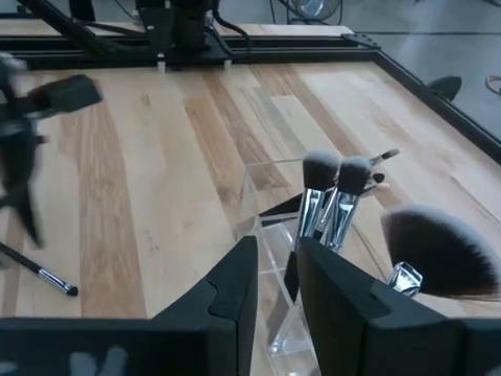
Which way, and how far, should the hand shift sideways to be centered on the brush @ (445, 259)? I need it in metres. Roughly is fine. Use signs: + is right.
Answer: 0.09
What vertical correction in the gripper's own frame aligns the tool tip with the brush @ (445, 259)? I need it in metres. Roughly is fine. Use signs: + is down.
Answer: 0.04
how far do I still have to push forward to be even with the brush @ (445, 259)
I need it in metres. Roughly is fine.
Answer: 0.05
